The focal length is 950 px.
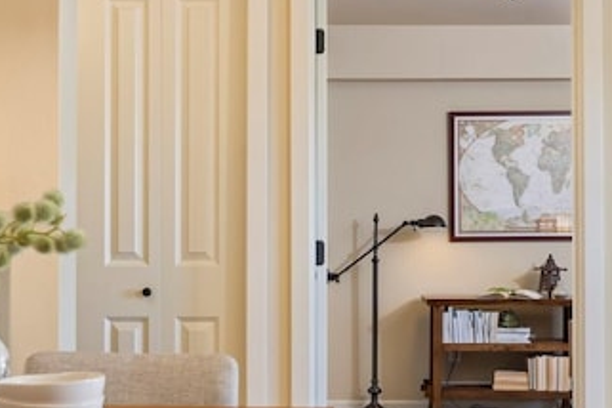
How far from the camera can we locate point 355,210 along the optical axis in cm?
572

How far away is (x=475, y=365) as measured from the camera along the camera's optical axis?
5610 mm

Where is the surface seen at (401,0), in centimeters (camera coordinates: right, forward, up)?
(50, 497, 106)

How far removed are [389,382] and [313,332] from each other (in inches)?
112

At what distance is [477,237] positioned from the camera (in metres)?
5.64

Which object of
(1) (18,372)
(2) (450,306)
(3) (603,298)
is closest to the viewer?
(1) (18,372)

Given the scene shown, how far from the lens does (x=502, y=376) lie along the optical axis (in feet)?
17.5

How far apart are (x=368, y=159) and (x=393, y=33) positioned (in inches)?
29.8

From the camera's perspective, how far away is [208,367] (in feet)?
6.07

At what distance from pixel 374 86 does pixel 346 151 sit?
0.43 m

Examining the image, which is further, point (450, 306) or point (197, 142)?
point (450, 306)

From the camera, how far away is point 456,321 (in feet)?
17.5

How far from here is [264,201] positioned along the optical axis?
9.55ft

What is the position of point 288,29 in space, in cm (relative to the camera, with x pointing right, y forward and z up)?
(-5, 293, 54)

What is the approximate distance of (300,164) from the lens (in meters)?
2.90

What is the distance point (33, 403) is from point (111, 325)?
1855 millimetres

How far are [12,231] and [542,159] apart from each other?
15.5 ft

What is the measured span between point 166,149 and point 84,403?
73.9 inches

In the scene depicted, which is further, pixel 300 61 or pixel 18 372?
pixel 300 61

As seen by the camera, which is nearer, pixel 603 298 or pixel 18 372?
pixel 18 372

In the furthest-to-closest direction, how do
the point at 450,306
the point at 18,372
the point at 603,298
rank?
the point at 450,306, the point at 603,298, the point at 18,372

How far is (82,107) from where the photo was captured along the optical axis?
3.07m

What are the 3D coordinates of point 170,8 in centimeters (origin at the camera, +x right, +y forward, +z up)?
(-43, 305, 62)
